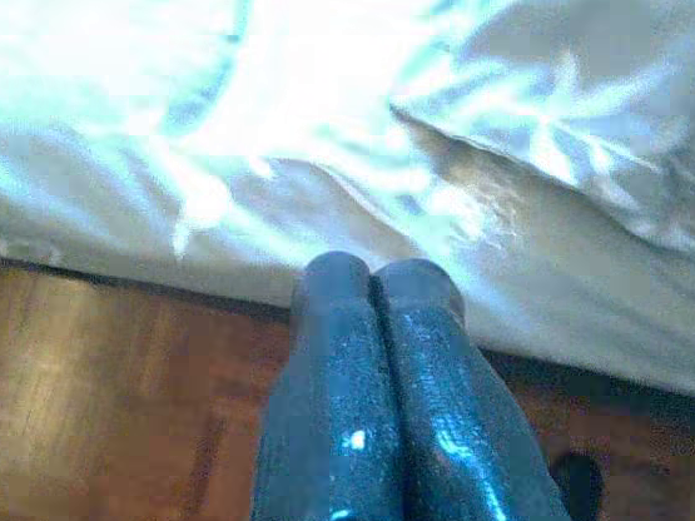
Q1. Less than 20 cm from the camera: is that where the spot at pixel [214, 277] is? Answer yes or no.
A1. no

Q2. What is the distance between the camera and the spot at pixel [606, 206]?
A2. 24.8 cm

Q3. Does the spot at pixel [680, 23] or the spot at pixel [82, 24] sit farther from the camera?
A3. the spot at pixel [82, 24]

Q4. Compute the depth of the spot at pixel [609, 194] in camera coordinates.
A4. 24.5 cm

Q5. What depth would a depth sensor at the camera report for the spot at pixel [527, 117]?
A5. 25.2 cm

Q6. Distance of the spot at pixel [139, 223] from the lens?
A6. 28.4 cm

